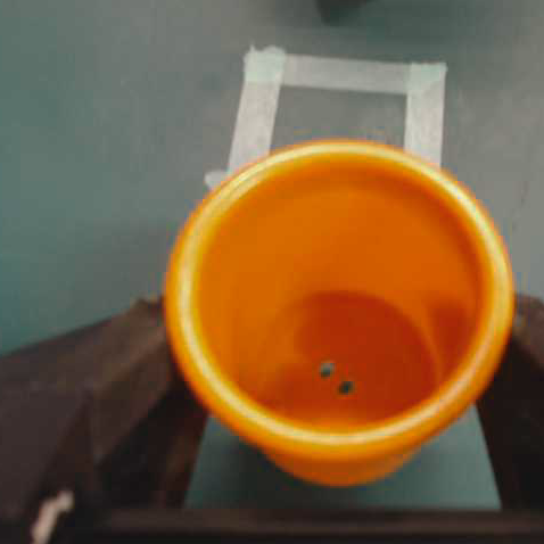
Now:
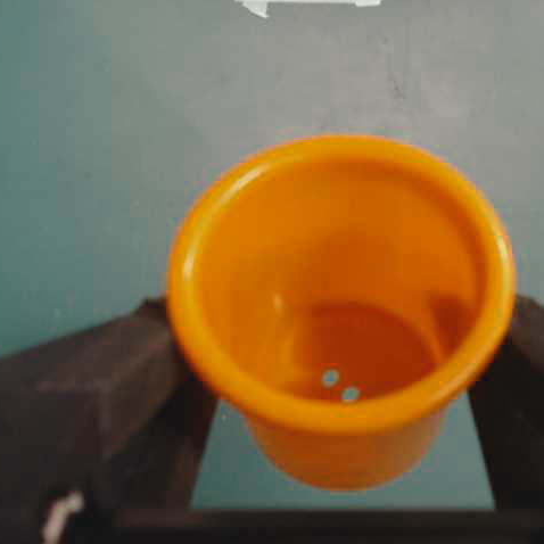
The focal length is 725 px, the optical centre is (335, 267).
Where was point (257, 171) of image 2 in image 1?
moved
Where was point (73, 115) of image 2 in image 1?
out of view
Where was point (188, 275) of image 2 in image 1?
moved
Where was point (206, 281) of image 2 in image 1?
moved
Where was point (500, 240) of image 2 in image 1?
moved
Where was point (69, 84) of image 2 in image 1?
out of view
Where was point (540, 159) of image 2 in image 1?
out of view
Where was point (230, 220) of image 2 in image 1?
moved
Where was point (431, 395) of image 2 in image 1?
moved
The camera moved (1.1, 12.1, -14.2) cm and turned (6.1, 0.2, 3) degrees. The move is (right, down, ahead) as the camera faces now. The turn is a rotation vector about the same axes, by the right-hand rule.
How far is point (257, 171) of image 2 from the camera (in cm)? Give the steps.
Match in image 1: it moved, so can't triangulate
Estimated depth ≈ 13.0 cm
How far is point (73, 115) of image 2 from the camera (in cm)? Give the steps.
Match in image 1: out of view, so can't triangulate
Estimated depth ≈ 31.3 cm
